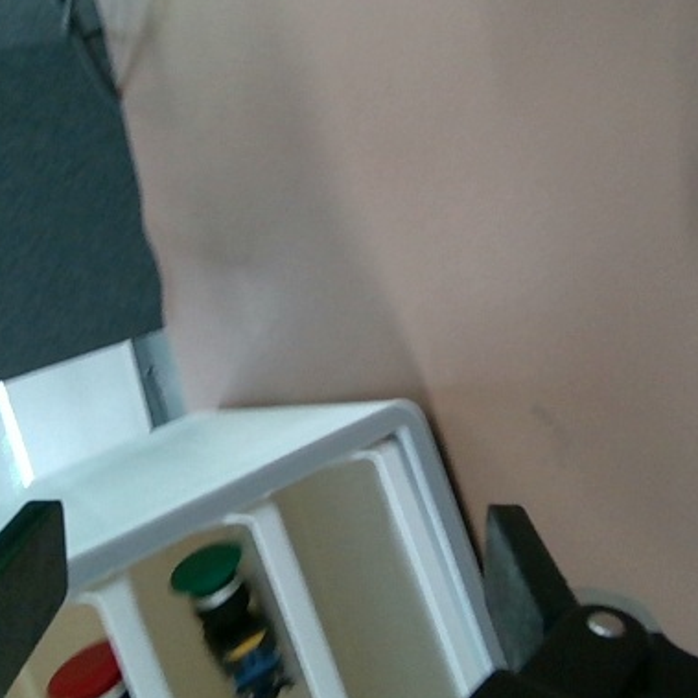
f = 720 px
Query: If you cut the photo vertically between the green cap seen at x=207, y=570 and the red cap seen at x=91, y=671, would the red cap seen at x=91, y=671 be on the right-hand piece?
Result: no
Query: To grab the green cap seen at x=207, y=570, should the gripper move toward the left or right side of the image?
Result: left
